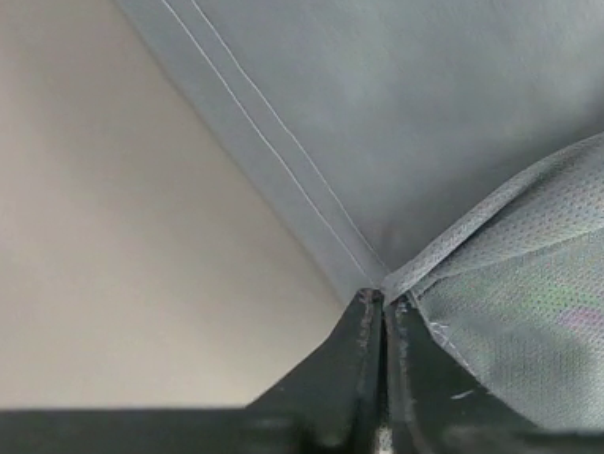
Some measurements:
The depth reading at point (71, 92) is 17.1 cm.
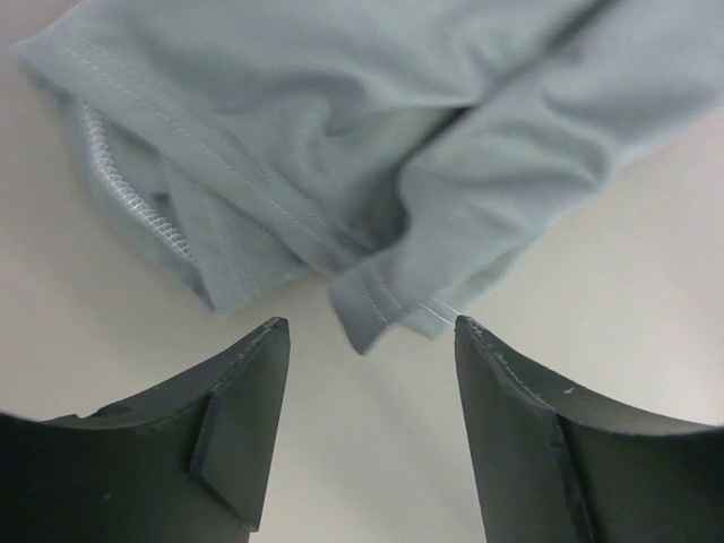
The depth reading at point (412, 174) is 18.5 cm.
